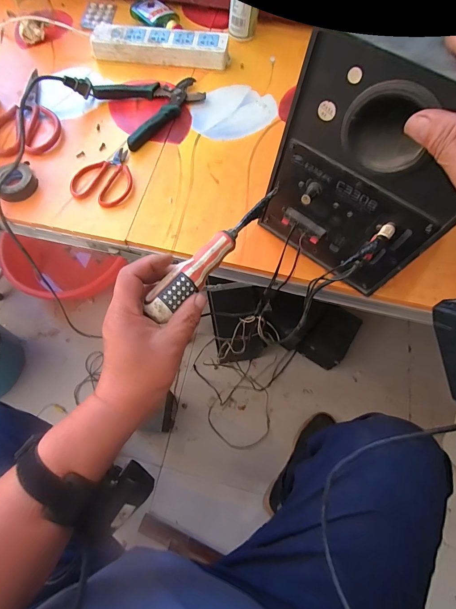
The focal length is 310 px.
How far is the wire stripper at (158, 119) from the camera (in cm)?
49.5
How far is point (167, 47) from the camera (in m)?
0.516
